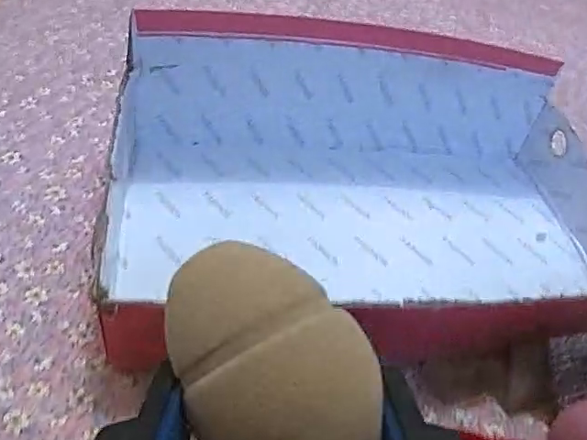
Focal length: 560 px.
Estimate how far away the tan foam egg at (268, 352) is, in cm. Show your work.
Real span ≈ 3.7 cm
Edge pixels: (174, 369), (365, 336)
Span in the image = √((365 - 174)² + (369 - 336)²) = 194 px
Depth = focal length × real span / span in the image = 560 × 3.7 / 194 = 10.7 cm
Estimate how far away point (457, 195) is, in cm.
34.9
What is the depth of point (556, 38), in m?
0.713
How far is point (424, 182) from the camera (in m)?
0.353
